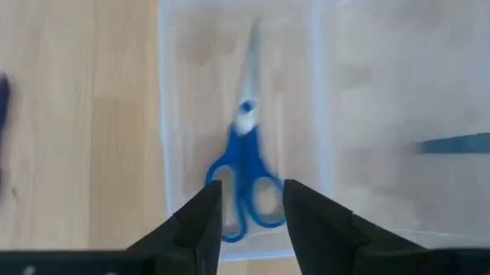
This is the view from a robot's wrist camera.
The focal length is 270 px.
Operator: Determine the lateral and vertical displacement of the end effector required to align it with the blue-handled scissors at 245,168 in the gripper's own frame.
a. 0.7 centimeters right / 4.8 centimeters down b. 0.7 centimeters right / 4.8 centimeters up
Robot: a
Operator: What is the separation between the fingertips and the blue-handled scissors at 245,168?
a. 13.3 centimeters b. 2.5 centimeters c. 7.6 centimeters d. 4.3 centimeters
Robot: a
